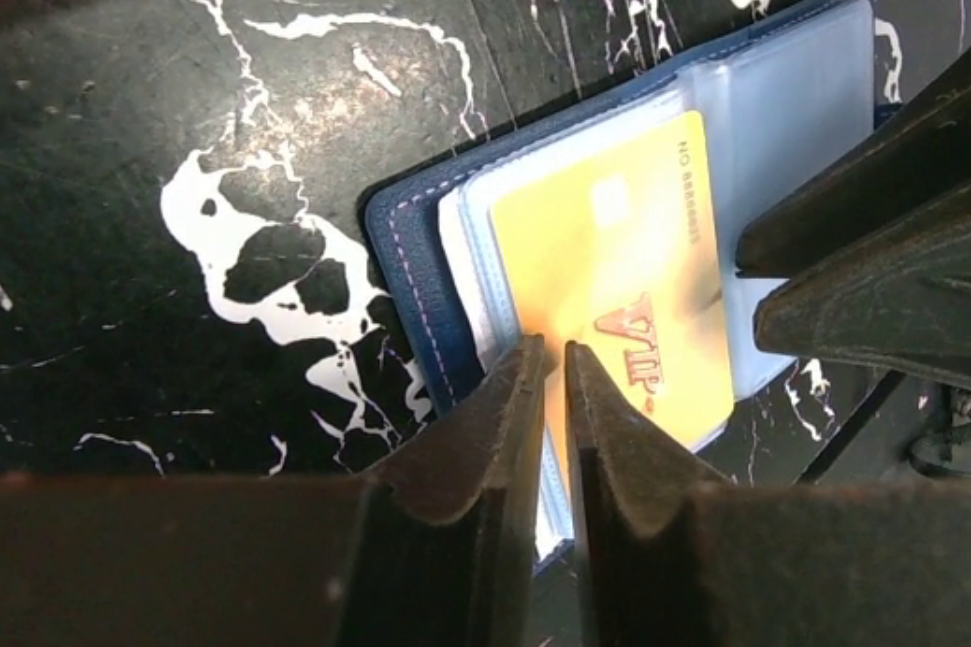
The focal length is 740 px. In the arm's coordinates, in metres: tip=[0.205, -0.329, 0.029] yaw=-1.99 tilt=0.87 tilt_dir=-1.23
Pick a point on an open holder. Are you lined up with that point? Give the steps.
Open holder: at (399, 236)
Going straight down, the gripper lands at: (549, 356)
Offset right in the picture: about -0.027 m
Offset up in the picture: about 0.029 m
Picture right, in the arm's axes = (cos(yaw), sin(yaw)) = (cos(-1.99), sin(-1.99)) = (-0.407, -0.913)
Picture up, in the arm's axes = (-sin(yaw), cos(yaw)) = (0.913, -0.407)
Move = offset right * picture right + offset up * picture up = -0.027 * (-0.407, -0.913) + 0.029 * (0.913, -0.407) = (0.037, 0.013) m
Goal = tip + move = (0.205, -0.329) + (0.037, 0.013) = (0.242, -0.316) m
Length of the move = sqrt(0.037^2 + 0.013^2) = 0.039 m
Lined up (within 0.02 m)? 0.039 >= 0.02, so no
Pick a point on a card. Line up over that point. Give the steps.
Card: at (603, 262)
Going straight down, the gripper lands at: (549, 356)
Offset right in the picture: about 0.016 m
Offset up in the picture: about 0.017 m
Picture right, in the arm's axes = (cos(yaw), sin(yaw)) = (cos(-1.99), sin(-1.99)) = (-0.407, -0.913)
Picture up, in the arm's axes = (-sin(yaw), cos(yaw)) = (0.913, -0.407)
Move = offset right * picture right + offset up * picture up = 0.016 * (-0.407, -0.913) + 0.017 * (0.913, -0.407) = (0.009, -0.022) m
Goal = tip + move = (0.205, -0.329) + (0.009, -0.022) = (0.214, -0.351) m
Length of the move = sqrt(0.009^2 + (-0.022)^2) = 0.024 m
Already lined up (within 0.02 m)? 0.024 >= 0.02, so no
